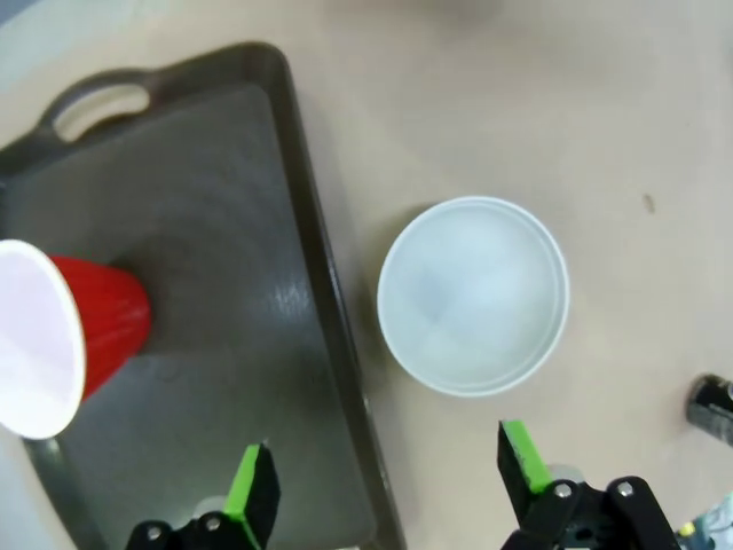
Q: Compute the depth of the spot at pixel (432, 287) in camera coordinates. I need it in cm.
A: 26.8 cm.
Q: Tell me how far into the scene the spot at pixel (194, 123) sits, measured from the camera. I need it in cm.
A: 25.2 cm.
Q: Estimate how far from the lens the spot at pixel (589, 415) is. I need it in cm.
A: 28.2 cm.
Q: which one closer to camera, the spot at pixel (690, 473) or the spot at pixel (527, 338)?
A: The spot at pixel (527, 338).
